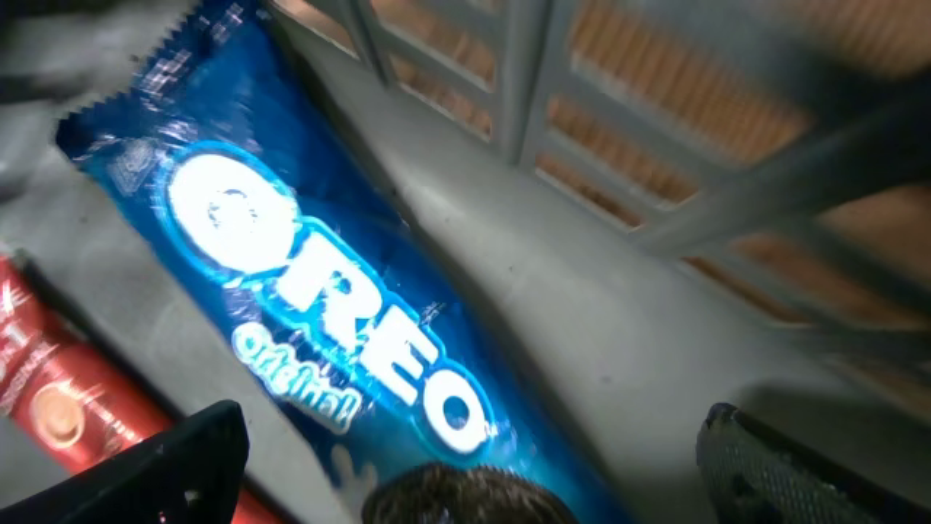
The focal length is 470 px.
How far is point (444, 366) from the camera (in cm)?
10.1
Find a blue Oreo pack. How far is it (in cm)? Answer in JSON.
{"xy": [218, 160], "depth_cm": 10.2}
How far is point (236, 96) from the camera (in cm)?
10.6
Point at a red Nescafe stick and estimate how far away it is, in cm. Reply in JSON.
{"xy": [85, 414], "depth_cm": 12.2}
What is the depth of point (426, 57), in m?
0.09
